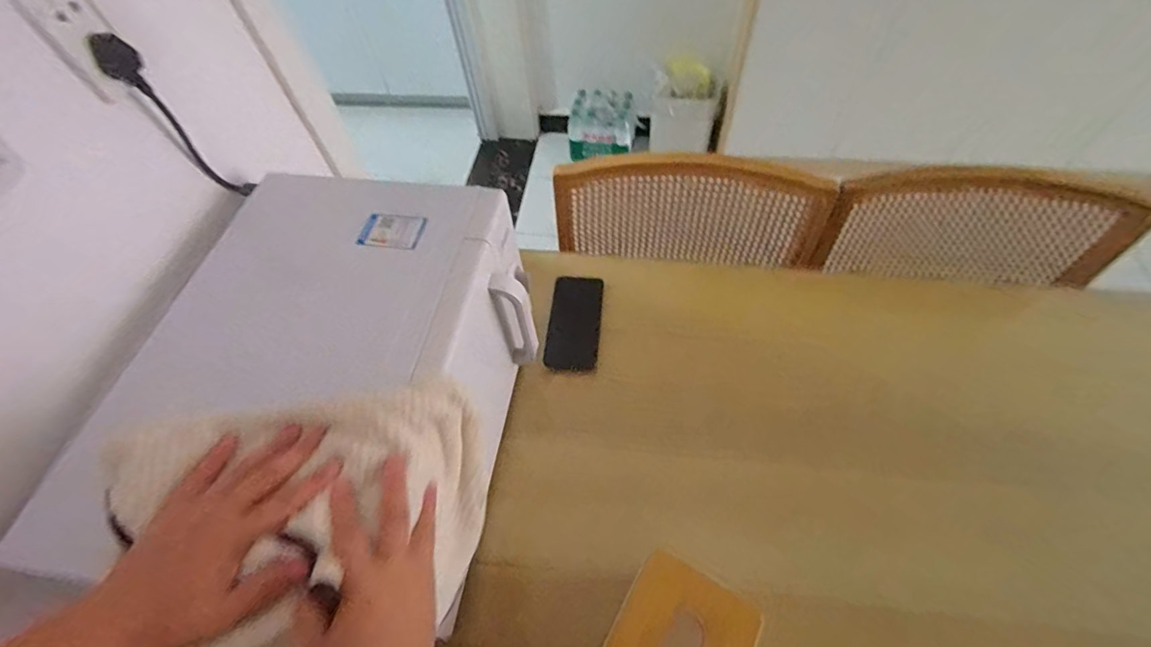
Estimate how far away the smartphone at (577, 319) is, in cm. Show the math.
Opposite edges: (580, 277), (568, 372)
True size across the line of sight ~ 14.6 cm
Size in pixels = sqrt((580 - 568)**2 + (372 - 277)**2) = 96 px
Focal length ~ 490 px
Depth = focal length * true size / size in pixels = 490 * 14.6 / 96 = 74.5 cm
